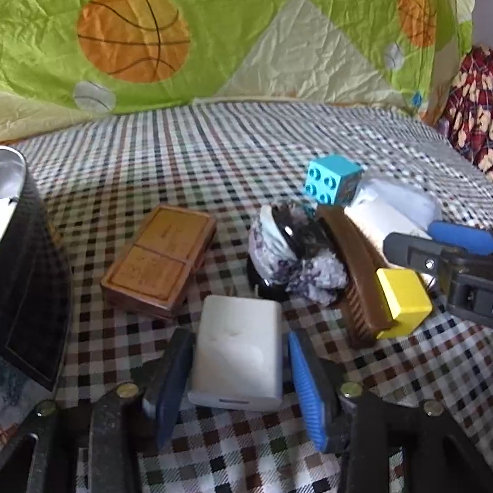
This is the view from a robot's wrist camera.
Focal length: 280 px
Which way across the photo must the white charger block at (237,361) be dragged so that it reaches the yellow block at (407,298)? Pick right or left.
a) right b) left
a)
Would the gripper, opening to 6 cm, be too small for the white charger block at (237,361)?
a) No b) Yes
a)
